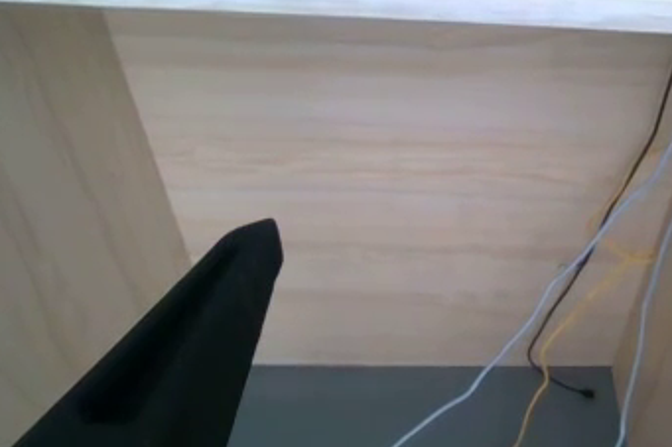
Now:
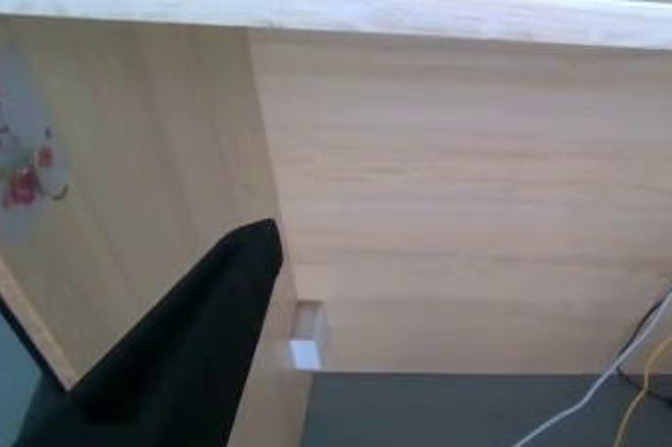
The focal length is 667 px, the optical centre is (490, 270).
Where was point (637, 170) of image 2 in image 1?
[516, 158]
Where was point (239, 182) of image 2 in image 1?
[95, 168]
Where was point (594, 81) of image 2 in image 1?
[456, 69]
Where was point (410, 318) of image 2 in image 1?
[317, 308]
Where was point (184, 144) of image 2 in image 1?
out of view
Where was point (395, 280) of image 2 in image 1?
[294, 270]
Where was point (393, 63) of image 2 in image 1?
[254, 53]
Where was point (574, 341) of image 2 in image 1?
[485, 332]
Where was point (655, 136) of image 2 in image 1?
[528, 125]
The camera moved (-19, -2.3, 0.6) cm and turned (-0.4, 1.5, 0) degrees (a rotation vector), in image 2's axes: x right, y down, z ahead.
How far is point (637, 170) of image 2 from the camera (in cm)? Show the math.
In image 1: (516, 158)
Lens distortion: small
Corrected for the turn = (516, 158) rotated by (0.4, -1.5, 0) degrees = (499, 153)
Shift in x = 499 − 637 = -138 px
Pixels from centre = 499 − 490 = 9 px
Depth = (focal length × move right − pixels from centre × move ahead) ÷ shift = (667 × (-19) − 9 × 0.6) ÷ (-138) = (-12673 − 5.4) ÷ (-138) = -12678.4 ÷ (-138) = 91.9 cm
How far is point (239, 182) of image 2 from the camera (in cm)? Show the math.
In image 1: (95, 168)
Lens distortion: small
Corrected for the turn = (95, 168) rotated by (0.4, -1.5, 0) degrees = (71, 162)
Shift in x = 71 − 239 = -168 px
Pixels from centre = 71 − 490 = -419 px
Depth = (focal length × move right − pixels from centre × move ahead) ÷ shift = (667 × (-19) − (-419) × 0.6) ÷ (-168) = (-12673 − (-251.4)) ÷ (-168) = -12421.6 ÷ (-168) = 73.9 cm
